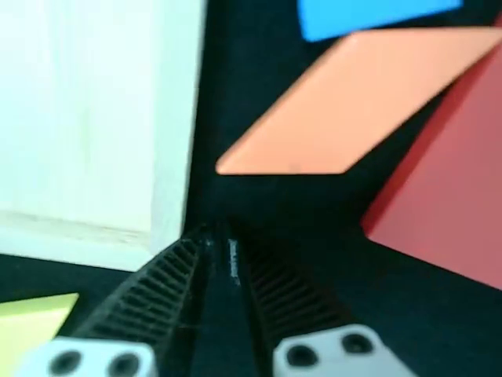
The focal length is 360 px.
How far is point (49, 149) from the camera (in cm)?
10.4
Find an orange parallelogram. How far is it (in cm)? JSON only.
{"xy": [353, 103], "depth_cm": 9.5}
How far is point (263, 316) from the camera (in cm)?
8.7
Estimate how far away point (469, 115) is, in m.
0.098
